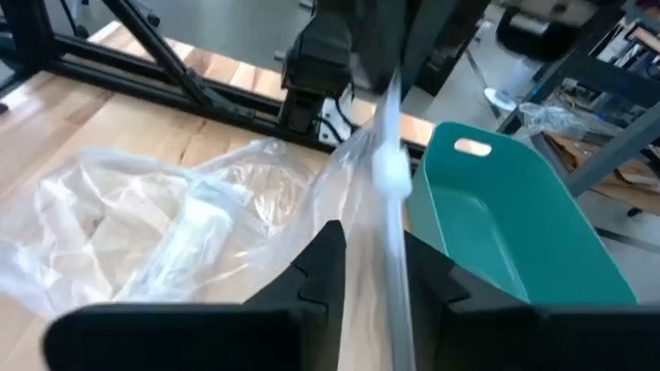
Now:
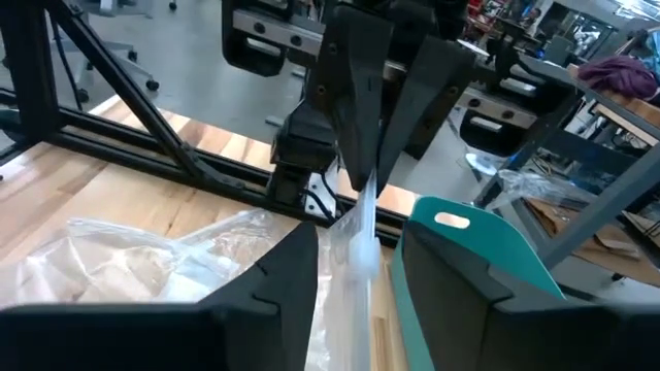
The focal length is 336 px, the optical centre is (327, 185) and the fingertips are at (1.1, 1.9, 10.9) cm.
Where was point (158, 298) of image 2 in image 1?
[176, 221]
